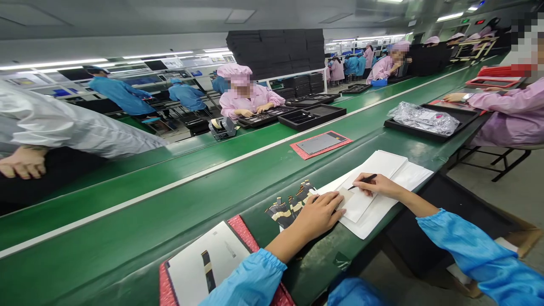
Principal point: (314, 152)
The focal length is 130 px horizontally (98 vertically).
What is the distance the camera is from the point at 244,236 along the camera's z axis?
0.352m

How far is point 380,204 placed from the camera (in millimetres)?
381

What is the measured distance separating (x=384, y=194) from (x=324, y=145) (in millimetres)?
401

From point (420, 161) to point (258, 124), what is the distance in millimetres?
995

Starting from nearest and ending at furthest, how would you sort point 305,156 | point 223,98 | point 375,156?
point 375,156 < point 305,156 < point 223,98

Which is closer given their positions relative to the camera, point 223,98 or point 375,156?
point 375,156

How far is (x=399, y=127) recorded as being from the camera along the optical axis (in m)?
0.723

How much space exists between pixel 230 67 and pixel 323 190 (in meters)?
1.174

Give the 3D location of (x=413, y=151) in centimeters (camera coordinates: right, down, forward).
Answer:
(42.3, -0.4, 56.7)

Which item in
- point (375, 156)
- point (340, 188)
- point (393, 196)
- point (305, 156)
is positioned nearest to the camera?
point (393, 196)

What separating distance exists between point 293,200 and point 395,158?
17.09 inches

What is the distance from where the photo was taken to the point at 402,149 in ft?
1.905

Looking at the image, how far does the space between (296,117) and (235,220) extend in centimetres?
82.9

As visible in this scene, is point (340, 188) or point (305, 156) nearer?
point (340, 188)

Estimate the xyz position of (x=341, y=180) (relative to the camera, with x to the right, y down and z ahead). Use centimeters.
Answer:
(9.7, 13.1, 46.3)

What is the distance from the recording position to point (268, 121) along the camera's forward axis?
1.005 m

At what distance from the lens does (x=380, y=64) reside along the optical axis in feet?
5.530

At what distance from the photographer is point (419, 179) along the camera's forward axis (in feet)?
1.463

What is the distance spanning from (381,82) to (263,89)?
4.392 feet

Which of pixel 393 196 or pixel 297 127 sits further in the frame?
pixel 297 127

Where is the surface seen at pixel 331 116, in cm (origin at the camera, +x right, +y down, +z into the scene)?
(12.1, -32.6, 92.3)

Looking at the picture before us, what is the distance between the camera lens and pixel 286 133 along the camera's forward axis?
36.65 inches

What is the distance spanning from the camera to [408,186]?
431 millimetres
